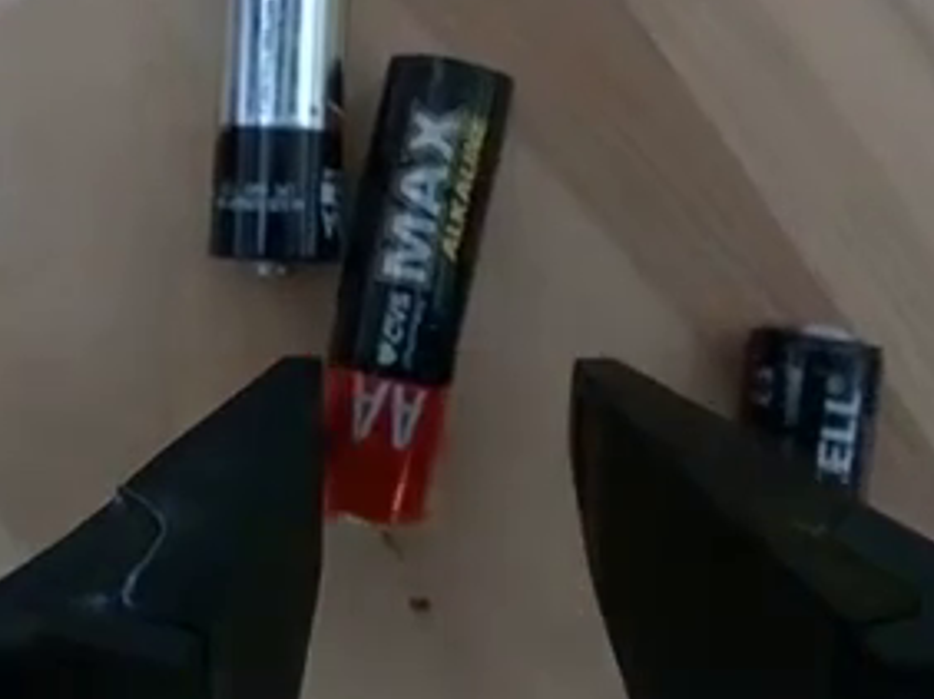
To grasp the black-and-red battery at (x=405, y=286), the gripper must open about 14 mm.
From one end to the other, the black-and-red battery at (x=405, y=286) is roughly 50 mm.
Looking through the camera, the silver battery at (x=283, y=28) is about 116 mm away.
